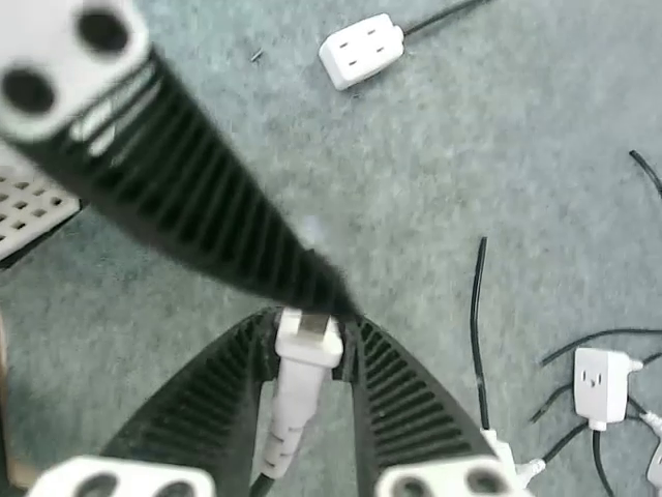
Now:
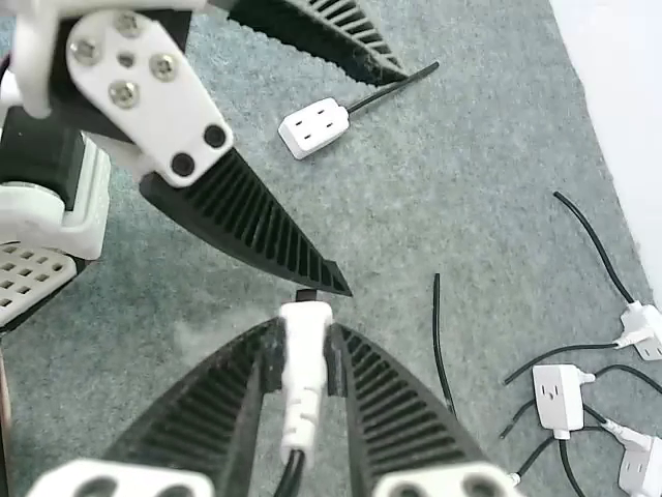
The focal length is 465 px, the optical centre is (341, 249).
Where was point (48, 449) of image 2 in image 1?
[45, 399]
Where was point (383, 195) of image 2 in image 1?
[433, 139]
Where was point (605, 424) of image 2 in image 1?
[645, 415]
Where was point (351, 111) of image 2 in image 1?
[407, 33]
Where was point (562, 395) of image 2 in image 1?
[605, 384]
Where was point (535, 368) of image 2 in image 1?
[578, 350]
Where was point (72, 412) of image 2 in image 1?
[73, 360]
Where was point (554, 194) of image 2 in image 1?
[631, 152]
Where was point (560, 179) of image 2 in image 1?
[641, 134]
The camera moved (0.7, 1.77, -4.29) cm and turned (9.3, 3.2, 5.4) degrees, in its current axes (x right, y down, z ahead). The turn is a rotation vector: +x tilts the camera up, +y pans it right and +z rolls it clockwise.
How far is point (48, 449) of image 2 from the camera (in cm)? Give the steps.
In image 1: (45, 399)
Lens distortion: small
Without the rotation = (45, 399) rotated by (-9.3, -3.2, -5.4) degrees = (3, 529)
Parallax in y = 529 − 449 = 80 px
Pixels from centre = 529 − 249 = 280 px
Depth = (focal length × move down − pixels from centre × move ahead) ÷ parallax = (465 × 1.77 − 280 × (-4.29)) ÷ 80 = (823.05 − (-1201.2)) ÷ 80 = 2024.25 ÷ 80 = 25.3 cm
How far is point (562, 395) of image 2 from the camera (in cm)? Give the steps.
In image 1: (605, 384)
Lens distortion: small
Without the rotation = (605, 384) rotated by (-9.3, -3.2, -5.4) degrees = (601, 439)
Parallax in y = 439 − 395 = 44 px
Pixels from centre = 439 − 249 = 190 px
Depth = (focal length × move down − pixels from centre × move ahead) ÷ parallax = (465 × 1.77 − 190 × (-4.29)) ÷ 44 = (823.05 − (-815.1)) ÷ 44 = 1638.15 ÷ 44 = 37.2 cm
